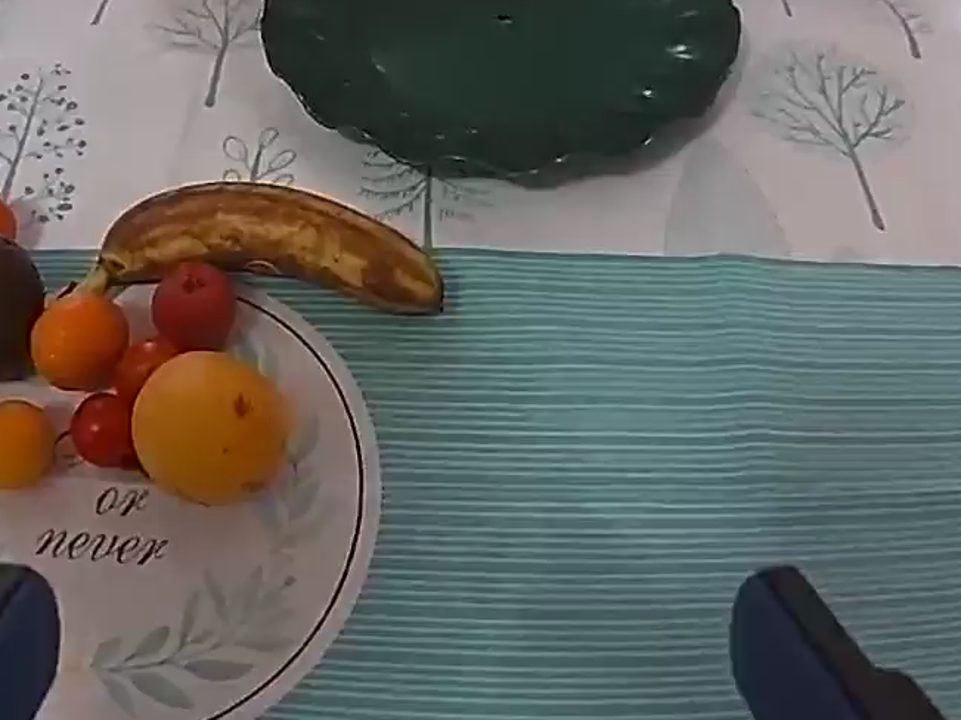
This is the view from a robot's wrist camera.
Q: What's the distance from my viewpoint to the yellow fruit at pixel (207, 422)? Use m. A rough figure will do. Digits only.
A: 0.30
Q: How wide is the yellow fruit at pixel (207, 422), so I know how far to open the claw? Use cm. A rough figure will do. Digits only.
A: 5
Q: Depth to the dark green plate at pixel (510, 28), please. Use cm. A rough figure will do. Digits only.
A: 45
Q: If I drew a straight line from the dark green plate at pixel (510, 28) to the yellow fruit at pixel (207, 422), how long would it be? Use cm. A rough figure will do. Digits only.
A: 27
